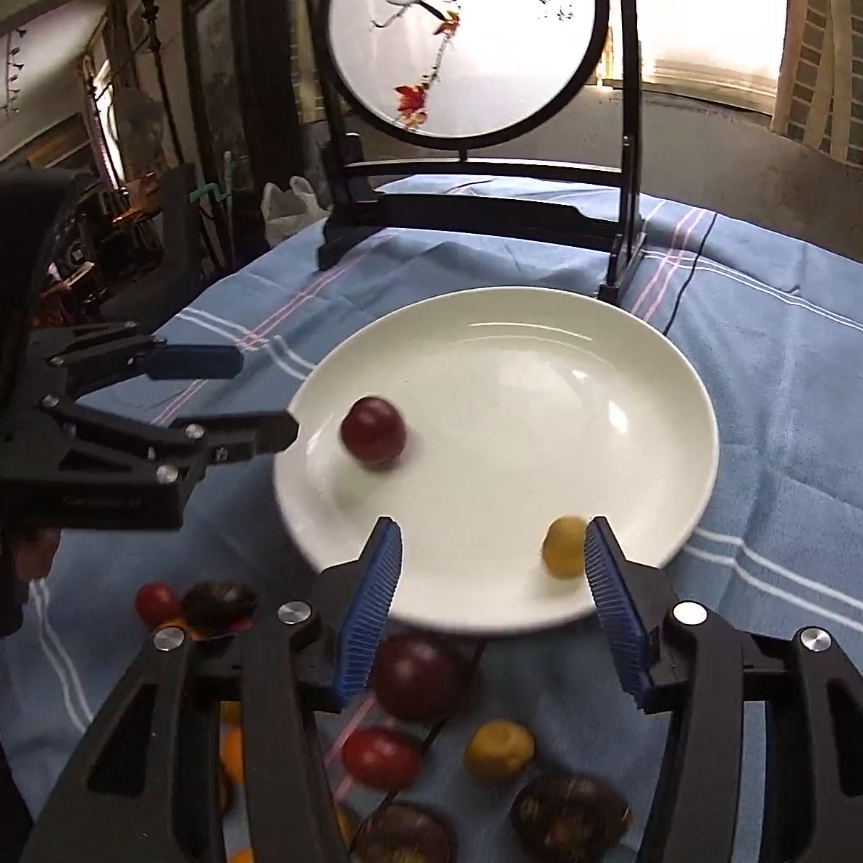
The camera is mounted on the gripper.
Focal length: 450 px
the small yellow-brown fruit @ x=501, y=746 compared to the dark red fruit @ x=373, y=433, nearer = small yellow-brown fruit
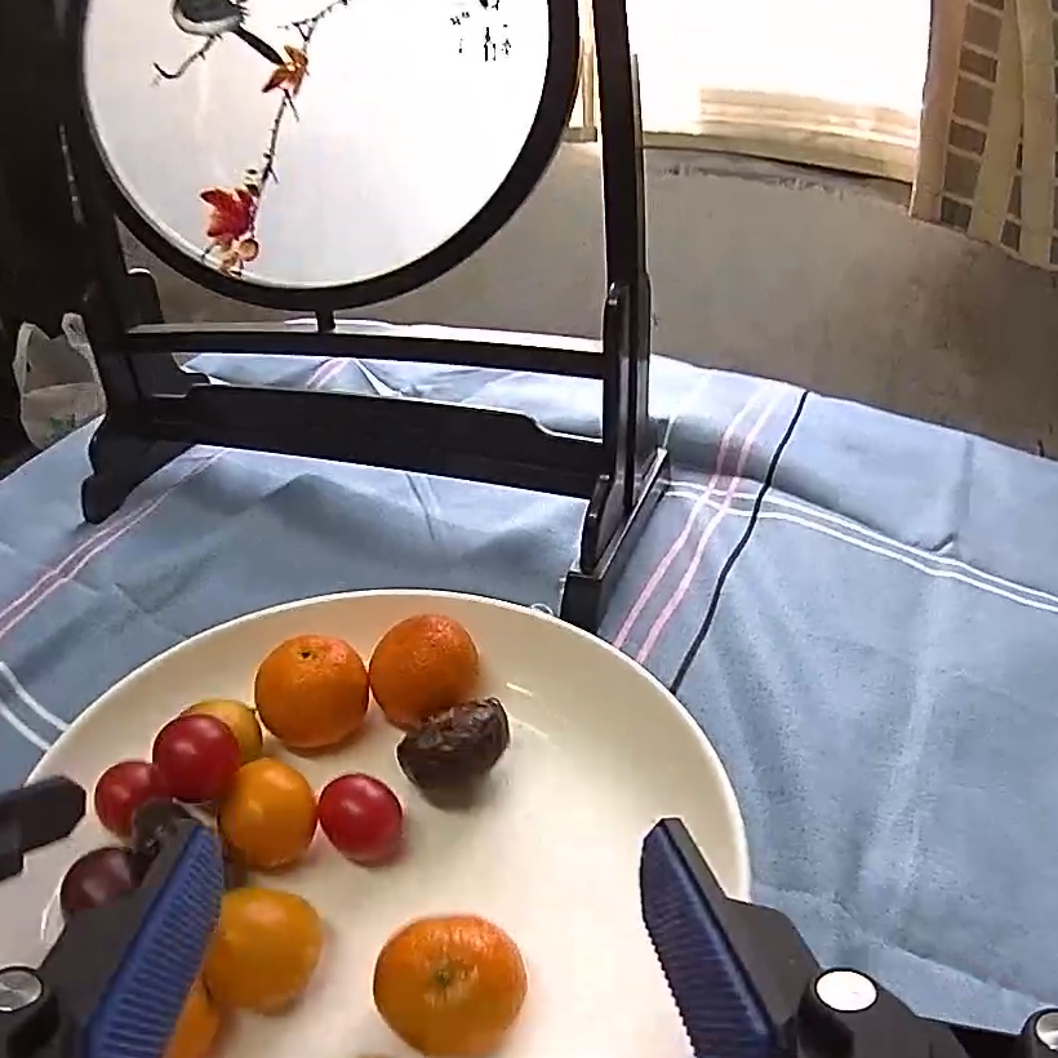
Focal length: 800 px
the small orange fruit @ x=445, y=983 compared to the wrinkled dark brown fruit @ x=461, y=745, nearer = small orange fruit
